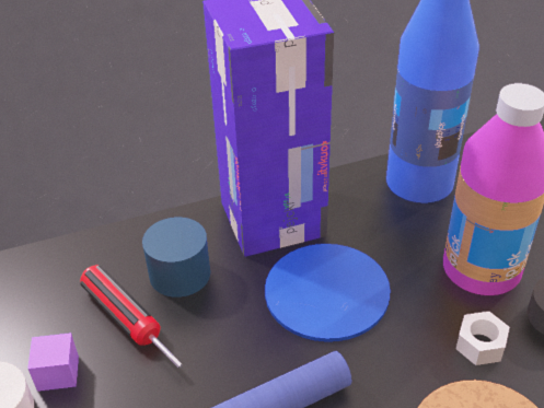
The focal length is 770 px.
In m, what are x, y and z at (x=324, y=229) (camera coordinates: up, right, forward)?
(-0.020, 0.043, 0.621)

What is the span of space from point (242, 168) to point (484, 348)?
0.21 meters

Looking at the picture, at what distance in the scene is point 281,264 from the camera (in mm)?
601

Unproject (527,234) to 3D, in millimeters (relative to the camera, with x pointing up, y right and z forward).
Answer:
(-22, 182, 539)

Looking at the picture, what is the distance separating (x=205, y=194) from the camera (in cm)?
161.6

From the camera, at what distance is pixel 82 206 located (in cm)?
159.7

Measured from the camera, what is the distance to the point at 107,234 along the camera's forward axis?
2.086 ft

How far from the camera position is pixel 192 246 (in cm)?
56.9

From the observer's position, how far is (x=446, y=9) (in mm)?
547

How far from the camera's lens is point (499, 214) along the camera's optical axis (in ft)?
1.71

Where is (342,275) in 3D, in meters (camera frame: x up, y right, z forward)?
(-0.055, 0.054, 0.591)

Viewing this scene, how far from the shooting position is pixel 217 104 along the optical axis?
0.57 metres

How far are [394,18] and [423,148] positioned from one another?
1621mm

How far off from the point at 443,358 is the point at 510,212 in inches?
4.44

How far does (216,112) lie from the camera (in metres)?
0.58
